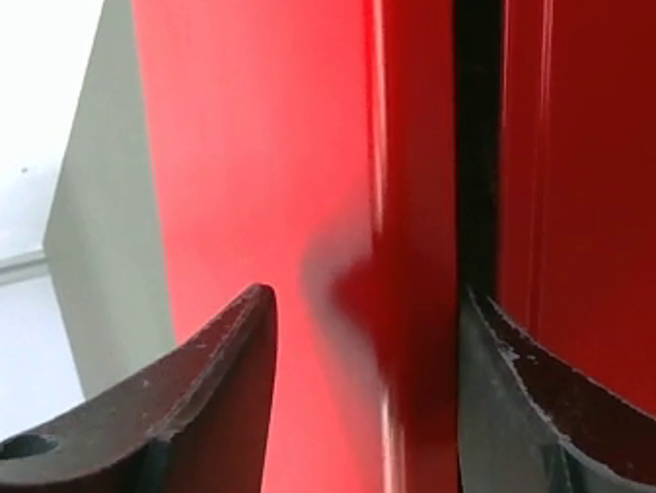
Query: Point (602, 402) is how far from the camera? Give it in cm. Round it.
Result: 9 cm
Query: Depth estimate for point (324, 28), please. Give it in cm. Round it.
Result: 12 cm
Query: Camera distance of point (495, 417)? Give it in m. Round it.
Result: 0.10 m
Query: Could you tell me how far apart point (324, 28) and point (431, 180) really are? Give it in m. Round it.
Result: 0.03 m
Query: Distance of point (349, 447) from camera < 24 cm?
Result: yes
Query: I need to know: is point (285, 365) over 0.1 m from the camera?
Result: yes
